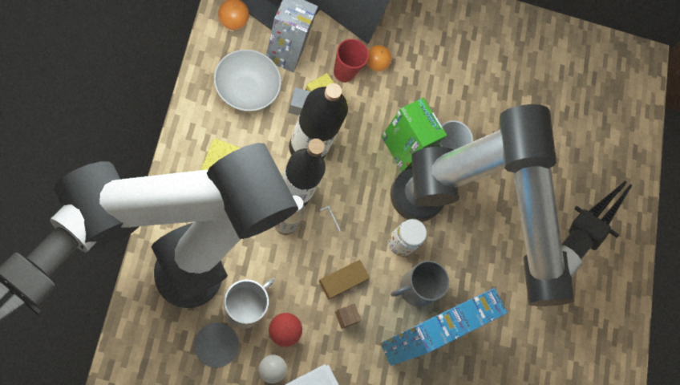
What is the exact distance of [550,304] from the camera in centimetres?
168.5

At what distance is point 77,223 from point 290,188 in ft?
1.511

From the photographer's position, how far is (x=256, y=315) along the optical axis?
1651mm

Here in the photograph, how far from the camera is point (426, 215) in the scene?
175.9 centimetres

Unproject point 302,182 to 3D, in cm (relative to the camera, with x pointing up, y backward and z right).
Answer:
(2.0, -156.1, -7.4)

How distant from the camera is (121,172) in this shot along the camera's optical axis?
2501mm

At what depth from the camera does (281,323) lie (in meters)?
1.598

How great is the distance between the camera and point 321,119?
1546mm

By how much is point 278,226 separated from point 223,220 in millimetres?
402

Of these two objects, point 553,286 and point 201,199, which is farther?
point 553,286

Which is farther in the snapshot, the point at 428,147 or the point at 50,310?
the point at 50,310

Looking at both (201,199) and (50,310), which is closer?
(201,199)

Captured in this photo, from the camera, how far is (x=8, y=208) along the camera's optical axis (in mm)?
2401

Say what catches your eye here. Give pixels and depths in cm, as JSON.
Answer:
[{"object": "box", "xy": [344, 279], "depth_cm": 169.2}, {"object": "mug", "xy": [423, 284], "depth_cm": 174.3}]

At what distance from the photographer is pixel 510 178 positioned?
6.122ft

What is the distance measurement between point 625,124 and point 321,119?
0.861 metres

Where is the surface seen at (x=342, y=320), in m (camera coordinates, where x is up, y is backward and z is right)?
(-0.267, -1.653, 0.004)

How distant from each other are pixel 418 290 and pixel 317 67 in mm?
568
